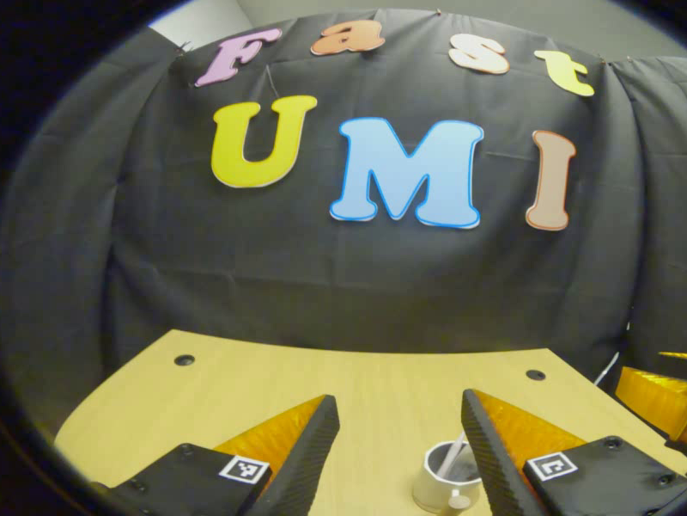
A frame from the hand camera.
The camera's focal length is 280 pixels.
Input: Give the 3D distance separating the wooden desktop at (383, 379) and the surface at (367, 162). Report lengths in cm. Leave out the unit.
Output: 59.7
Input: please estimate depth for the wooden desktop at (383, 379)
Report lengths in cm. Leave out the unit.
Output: 57.4
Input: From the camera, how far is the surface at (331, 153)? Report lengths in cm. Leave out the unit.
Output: 66.8
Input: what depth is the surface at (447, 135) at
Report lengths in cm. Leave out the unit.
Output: 61.6
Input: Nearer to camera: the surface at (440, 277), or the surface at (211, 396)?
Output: surface at (211, 396)
